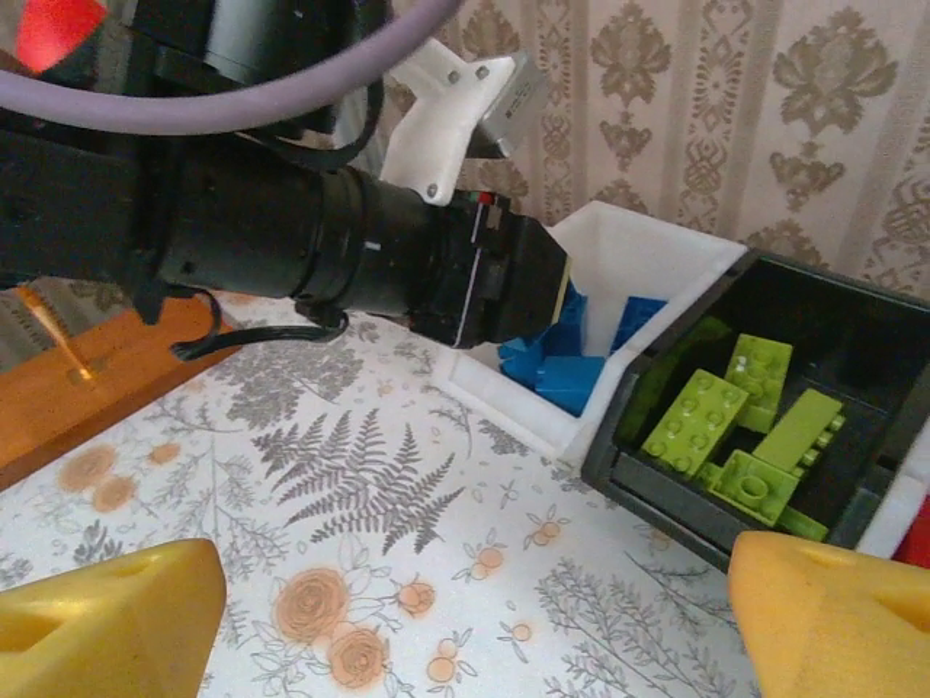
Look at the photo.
If this image were mirrored left-to-right, would the blue lego seen at (567,378) then be to the left or right of the lime green brick seen at (757,370)? right
In the camera image, the studs-up lime lego seen at (753,486) is present on which side of the blue lego seen at (567,378): left or right? right
On a round trip from its current spot to the lime green brick seen at (757,370) and back, does the gripper's return leg head left in the camera view? yes
If you pan a magnifier upward starting at the photo's bottom edge, which of the studs-up lime lego seen at (753,486) or the lime green brick seen at (757,370) does it pass over first? the studs-up lime lego
Suppose a half-photo thumbnail must include the studs-up lime lego seen at (753,486). Which half, right or left, should it show? right
Scanning upward from the bottom edge of the image, which of the lime green brick seen at (757,370) or the studs-up lime lego seen at (753,486) do you hit first? the studs-up lime lego
